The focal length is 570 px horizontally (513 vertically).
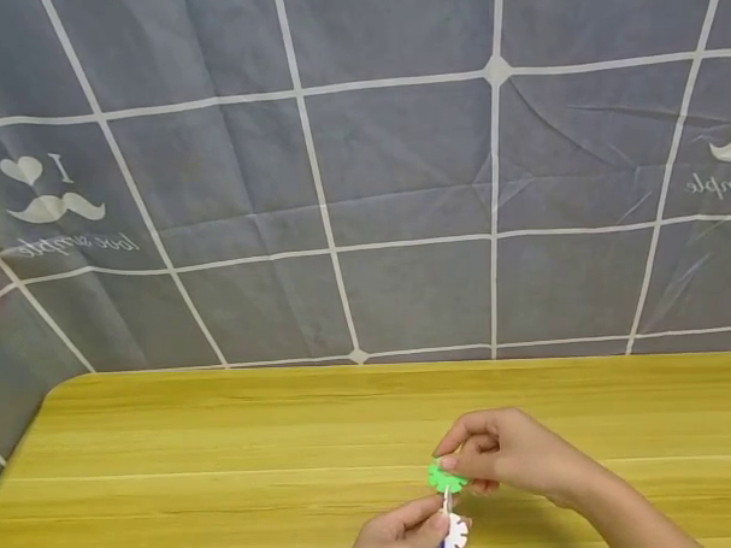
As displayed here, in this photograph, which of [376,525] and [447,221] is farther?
[447,221]

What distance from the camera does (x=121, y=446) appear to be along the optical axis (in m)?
0.584

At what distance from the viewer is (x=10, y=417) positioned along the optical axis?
0.587 metres

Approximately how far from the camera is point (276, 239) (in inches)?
21.85

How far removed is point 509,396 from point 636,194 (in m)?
0.260

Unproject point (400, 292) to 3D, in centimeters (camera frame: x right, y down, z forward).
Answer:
(3.7, 2.2, 60.0)

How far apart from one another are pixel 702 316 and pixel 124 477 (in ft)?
2.098

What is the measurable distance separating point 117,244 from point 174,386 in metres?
0.202

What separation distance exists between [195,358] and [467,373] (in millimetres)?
313

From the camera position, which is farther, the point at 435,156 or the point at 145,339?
the point at 145,339

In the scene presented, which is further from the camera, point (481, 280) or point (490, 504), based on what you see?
point (481, 280)

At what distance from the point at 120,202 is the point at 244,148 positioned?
0.126m

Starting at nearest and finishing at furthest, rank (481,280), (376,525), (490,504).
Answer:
(376,525) < (490,504) < (481,280)

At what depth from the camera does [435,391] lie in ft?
2.059

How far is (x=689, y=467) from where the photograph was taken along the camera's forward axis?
0.521 metres

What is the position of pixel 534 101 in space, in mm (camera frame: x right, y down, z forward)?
(137, -154, 473)

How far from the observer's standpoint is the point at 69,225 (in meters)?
0.549

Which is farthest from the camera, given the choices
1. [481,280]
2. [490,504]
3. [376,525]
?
[481,280]

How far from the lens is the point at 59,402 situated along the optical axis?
63.8 cm

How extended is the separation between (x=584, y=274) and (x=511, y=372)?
0.148 metres

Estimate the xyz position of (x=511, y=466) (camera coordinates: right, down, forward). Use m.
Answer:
(0.103, 0.152, 0.387)

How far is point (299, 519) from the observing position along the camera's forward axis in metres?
0.500

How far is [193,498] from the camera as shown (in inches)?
20.67
